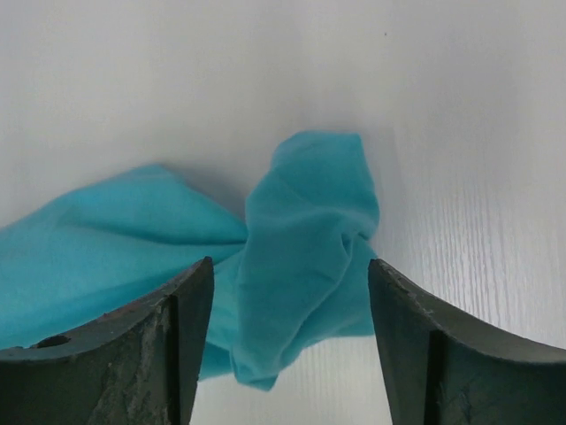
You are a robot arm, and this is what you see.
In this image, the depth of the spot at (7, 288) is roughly 20.6 centimetres.
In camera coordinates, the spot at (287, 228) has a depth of 18.1 centimetres.
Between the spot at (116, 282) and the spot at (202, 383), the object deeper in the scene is the spot at (202, 383).
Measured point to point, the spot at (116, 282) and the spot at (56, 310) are 3.6 centimetres apart.
